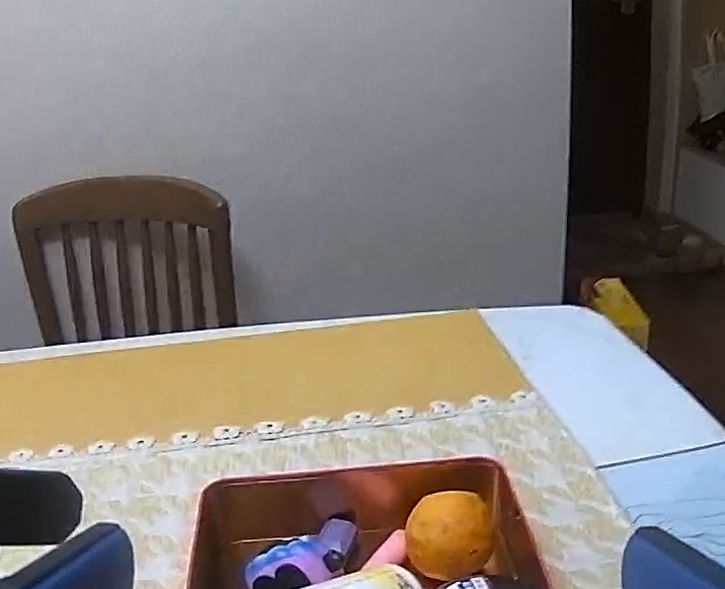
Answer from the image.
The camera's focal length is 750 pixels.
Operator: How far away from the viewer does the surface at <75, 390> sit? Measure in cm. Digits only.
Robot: 66.2
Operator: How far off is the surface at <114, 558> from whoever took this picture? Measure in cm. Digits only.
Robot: 11.7
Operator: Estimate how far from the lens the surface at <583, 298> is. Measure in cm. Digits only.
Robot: 192.5
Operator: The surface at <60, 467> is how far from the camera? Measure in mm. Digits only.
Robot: 558
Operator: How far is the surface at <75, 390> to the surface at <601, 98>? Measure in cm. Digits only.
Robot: 290.5
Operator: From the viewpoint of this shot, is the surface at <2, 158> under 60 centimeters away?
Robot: nope
